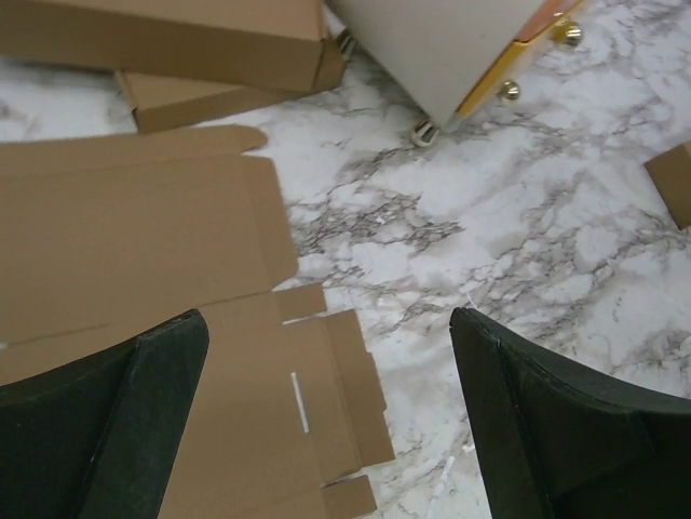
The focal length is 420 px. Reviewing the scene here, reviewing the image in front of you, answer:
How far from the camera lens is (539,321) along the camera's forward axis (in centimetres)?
43.4

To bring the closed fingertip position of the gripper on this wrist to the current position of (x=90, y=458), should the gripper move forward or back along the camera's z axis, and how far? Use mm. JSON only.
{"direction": "back", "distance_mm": 68}

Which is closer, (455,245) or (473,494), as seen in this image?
(473,494)

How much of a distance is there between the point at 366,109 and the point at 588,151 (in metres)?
0.292

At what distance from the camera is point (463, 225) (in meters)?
0.438

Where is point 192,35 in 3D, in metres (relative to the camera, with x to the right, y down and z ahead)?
(-0.118, -0.173, 0.316)

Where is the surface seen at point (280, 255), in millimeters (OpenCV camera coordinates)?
(-61, -8, 374)

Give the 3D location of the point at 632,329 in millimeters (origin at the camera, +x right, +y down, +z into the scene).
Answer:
(314, 71, 466)

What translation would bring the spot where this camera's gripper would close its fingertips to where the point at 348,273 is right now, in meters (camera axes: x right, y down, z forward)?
(0.006, -0.011, 0.239)

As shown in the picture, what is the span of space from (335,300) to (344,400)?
86 mm

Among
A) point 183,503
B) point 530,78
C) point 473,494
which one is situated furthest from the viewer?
point 530,78

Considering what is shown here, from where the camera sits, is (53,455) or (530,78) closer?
(53,455)

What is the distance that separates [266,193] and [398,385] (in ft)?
0.687

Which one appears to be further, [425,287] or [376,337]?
[425,287]

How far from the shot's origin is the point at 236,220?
1.219ft

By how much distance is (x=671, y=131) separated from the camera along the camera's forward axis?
0.579m

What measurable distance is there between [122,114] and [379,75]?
0.855ft

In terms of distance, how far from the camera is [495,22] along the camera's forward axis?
276 millimetres

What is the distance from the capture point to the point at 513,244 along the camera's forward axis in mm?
450

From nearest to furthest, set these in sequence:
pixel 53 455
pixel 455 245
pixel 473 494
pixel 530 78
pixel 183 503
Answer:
pixel 53 455 < pixel 183 503 < pixel 473 494 < pixel 455 245 < pixel 530 78

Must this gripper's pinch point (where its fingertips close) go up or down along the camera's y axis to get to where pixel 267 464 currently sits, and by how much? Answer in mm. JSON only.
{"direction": "down", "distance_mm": 136}

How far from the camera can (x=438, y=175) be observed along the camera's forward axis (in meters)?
0.446

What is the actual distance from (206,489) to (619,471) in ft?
1.048

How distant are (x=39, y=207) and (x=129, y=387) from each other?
0.313 metres

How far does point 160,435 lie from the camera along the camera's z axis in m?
0.111

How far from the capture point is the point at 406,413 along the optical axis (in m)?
0.369

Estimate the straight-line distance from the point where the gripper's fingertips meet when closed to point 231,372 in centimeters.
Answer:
21.8
